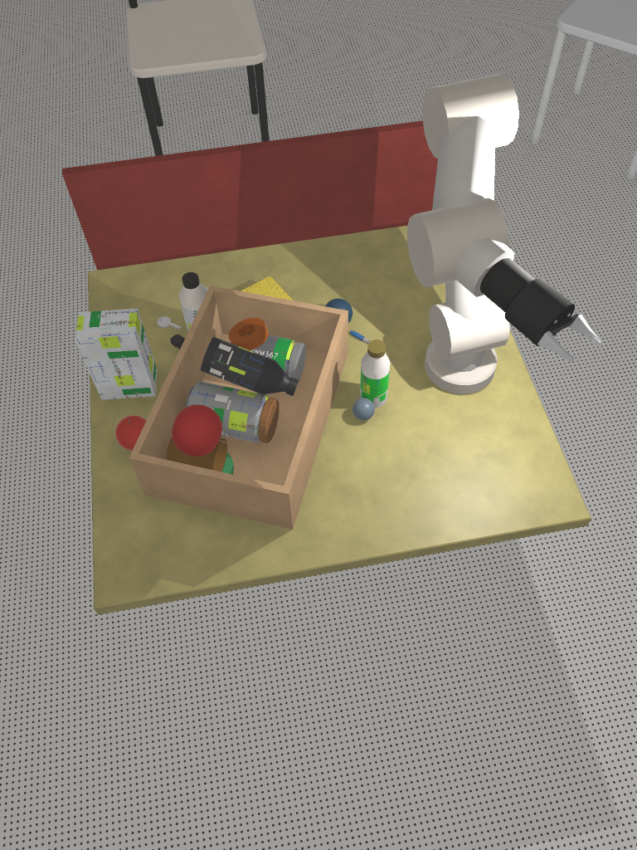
the surface at [553, 229] depth from viewpoint: 2.61 m
the jar at [238, 411] depth from viewpoint: 1.27 m
the bottle at [375, 373] depth from viewpoint: 1.28 m
the surface at [98, 701] depth from viewpoint: 1.76 m
the surface at [89, 347] depth from viewpoint: 1.26 m
